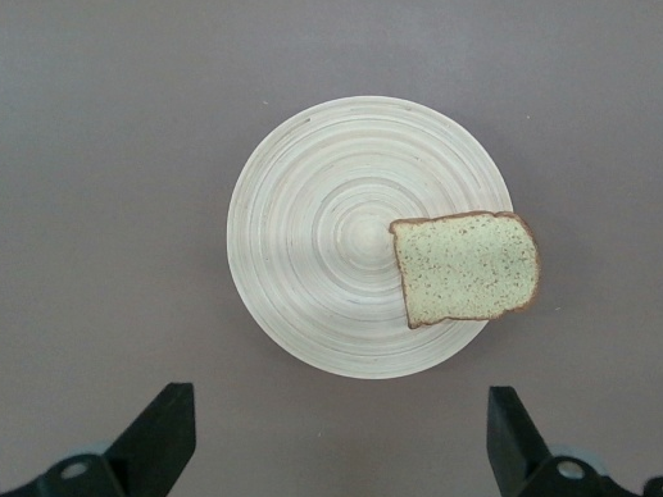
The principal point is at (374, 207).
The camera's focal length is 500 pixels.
Can you work out the 3D position of the bread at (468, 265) relative to the camera? Please use x forward, y left, z up and give the numbers in centimeters.
Answer: (50.3, -9.5, -5.9)
